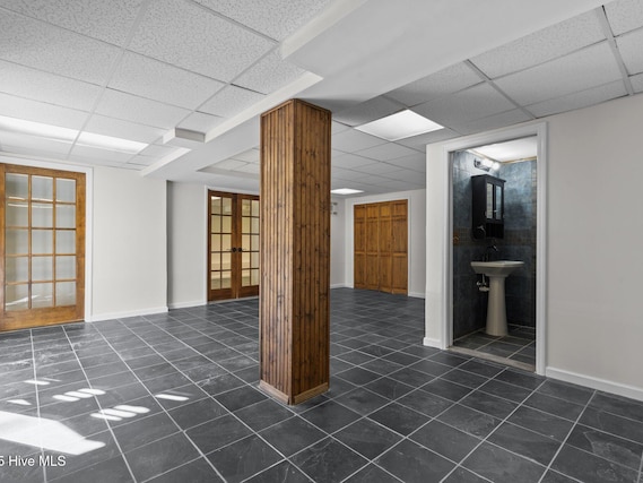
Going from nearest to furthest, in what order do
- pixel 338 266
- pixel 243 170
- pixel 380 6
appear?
pixel 380 6 → pixel 243 170 → pixel 338 266

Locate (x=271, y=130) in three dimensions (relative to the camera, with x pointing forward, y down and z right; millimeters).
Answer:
(3008, -978, -439)

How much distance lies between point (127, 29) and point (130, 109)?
1.36 m

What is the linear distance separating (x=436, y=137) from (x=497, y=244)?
2.50m

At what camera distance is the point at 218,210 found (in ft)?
24.5

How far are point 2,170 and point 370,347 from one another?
18.9 ft

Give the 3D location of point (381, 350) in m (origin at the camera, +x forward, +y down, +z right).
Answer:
(4.12, 1.31, 0.73)

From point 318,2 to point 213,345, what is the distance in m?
3.86

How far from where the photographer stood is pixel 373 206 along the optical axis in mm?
9285

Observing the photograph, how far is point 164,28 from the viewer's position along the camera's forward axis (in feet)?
6.73

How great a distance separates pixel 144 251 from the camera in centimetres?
621

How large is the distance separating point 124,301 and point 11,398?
3.26m

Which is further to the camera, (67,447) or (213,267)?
(213,267)

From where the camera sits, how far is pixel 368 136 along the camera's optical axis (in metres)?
3.96

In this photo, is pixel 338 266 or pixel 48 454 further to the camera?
pixel 338 266

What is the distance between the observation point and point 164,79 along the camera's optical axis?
8.79ft

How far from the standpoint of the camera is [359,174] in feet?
20.3

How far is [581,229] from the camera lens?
123 inches

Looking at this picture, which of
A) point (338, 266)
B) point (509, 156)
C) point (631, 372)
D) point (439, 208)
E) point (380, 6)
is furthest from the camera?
point (338, 266)

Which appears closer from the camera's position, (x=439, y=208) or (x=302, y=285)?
(x=302, y=285)

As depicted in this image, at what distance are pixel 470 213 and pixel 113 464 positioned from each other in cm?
468

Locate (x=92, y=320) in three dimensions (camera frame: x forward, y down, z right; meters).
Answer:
(5.64, 1.30, -3.78)

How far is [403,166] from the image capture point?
5.59 meters
